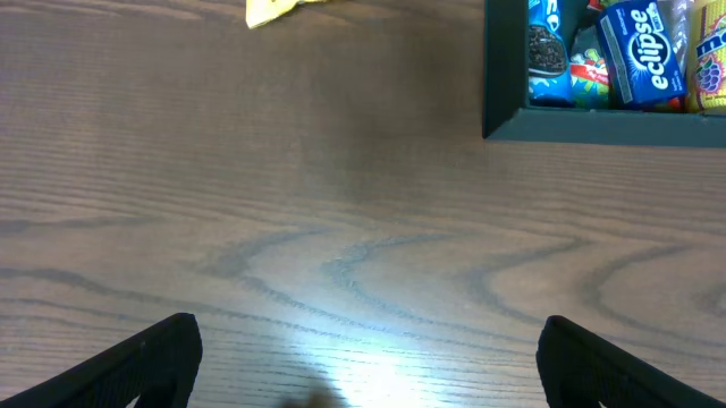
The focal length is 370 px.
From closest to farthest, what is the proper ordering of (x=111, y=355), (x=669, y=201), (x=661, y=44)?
(x=111, y=355)
(x=661, y=44)
(x=669, y=201)

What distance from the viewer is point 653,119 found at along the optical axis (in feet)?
0.78

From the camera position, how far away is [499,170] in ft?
1.02

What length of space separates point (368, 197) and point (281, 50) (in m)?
0.15

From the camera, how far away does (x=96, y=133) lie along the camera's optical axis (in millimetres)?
320

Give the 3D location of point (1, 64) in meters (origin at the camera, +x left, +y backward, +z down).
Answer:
(0.326, -0.327, -0.126)

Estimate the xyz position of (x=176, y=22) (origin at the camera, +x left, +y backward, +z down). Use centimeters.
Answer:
(17.0, -32.7, -16.4)

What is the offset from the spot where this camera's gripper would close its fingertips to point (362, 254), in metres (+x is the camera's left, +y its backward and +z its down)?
(0.002, -0.212, 0.008)

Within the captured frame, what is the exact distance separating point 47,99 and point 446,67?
0.35 meters

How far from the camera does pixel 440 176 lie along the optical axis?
311mm

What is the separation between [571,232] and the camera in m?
0.30

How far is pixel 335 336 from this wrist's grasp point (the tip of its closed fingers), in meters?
0.22

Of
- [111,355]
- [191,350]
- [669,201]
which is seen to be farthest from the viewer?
[669,201]

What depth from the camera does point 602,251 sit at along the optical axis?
0.993 ft

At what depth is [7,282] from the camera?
311mm

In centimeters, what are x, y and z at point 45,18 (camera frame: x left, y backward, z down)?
(28.9, -33.0, -16.8)

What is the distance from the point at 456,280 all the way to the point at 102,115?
338 mm

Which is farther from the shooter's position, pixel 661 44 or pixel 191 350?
pixel 661 44

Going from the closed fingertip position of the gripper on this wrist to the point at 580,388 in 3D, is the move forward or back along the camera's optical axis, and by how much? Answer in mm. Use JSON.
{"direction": "back", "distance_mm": 18}

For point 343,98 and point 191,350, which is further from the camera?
point 343,98

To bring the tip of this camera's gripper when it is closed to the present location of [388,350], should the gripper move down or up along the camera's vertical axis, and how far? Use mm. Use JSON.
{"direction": "down", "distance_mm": 86}

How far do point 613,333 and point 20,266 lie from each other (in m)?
0.50

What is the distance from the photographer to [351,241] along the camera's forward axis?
0.31m

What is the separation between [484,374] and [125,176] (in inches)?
13.62

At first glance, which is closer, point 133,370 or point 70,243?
point 133,370

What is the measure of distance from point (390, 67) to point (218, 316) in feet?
0.84

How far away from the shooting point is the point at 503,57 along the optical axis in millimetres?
275
